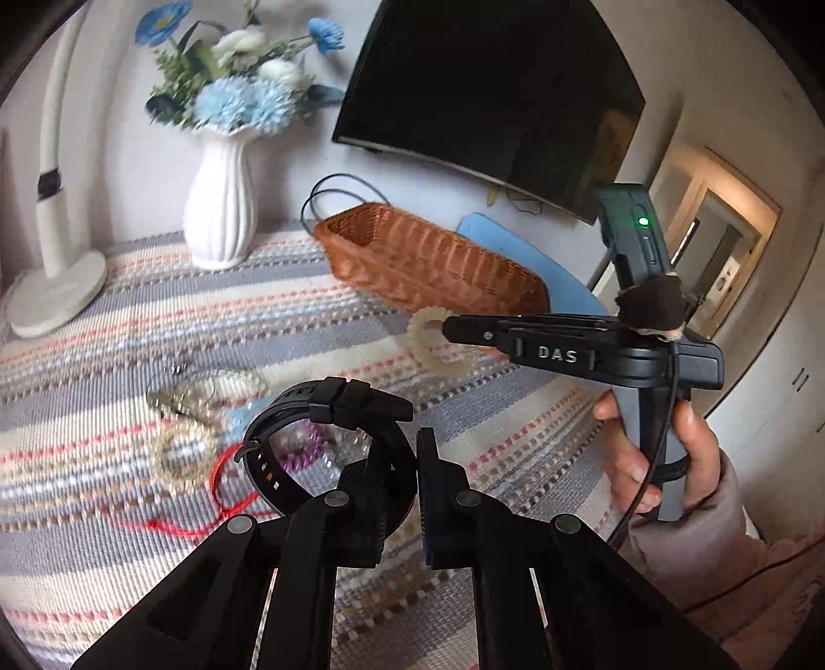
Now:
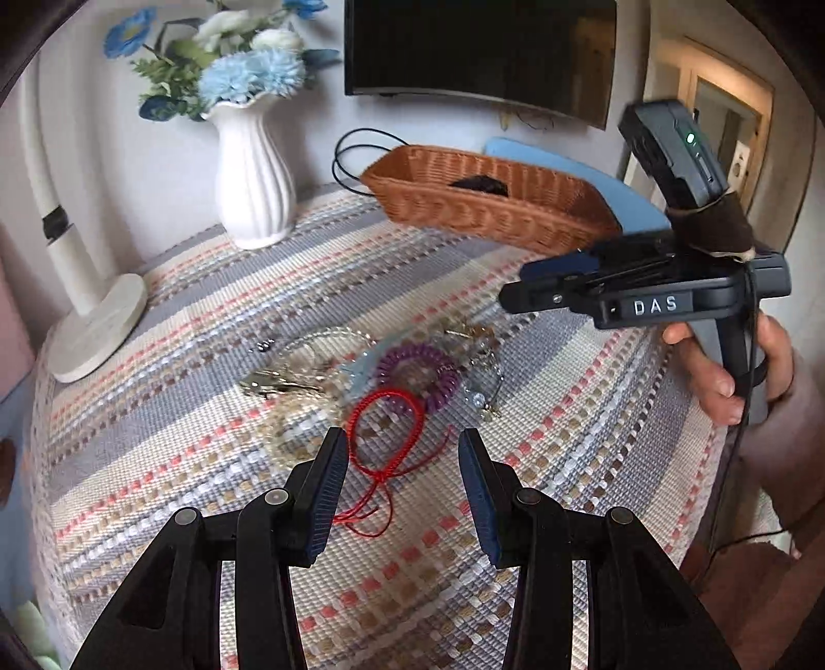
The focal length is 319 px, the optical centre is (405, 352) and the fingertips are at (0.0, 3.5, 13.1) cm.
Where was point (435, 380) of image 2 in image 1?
[304, 445]
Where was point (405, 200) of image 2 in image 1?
[347, 261]
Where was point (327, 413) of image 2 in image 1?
[205, 446]
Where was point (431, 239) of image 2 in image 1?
[362, 305]
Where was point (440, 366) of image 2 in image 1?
[311, 433]
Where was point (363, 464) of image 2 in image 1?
[220, 498]
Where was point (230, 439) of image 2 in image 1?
[128, 441]
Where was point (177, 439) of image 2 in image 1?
[89, 425]
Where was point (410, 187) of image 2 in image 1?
[353, 251]
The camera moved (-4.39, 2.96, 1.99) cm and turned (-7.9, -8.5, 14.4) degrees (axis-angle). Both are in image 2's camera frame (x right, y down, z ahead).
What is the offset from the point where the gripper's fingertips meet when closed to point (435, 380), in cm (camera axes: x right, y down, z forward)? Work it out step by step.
Match in image 1: (304, 445)
Lens distortion: too large to triangulate
Depth by eye ≈ 20.9 cm
Right of the camera = (x − centre x) × depth / focal length = (435 − 405) × 20.9 / 319 = 2.0 cm
Down from the camera = (y − centre y) × depth / focal length = (380 − 352) × 20.9 / 319 = 1.8 cm
From the fingertips = (right, down, depth) − fingertips = (2.0, 1.8, 20.9) − (0.0, 3.5, 13.1) = (2.0, -1.7, 7.8) cm
If I closed now, would that point be between the fingertips? no
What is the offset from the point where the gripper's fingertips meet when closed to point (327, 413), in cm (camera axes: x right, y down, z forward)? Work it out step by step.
Match in image 1: (205, 446)
Lens distortion: too large to triangulate
Depth by eye ≈ 19.0 cm
Right of the camera ≈ -4.8 cm
Down from the camera ≈ 3.8 cm
From the fingertips = (right, down, depth) − fingertips = (-4.8, 3.8, 19.0) − (0.0, 3.5, 13.1) = (-4.8, 0.3, 5.9) cm
If I closed now, would that point be between the fingertips? no
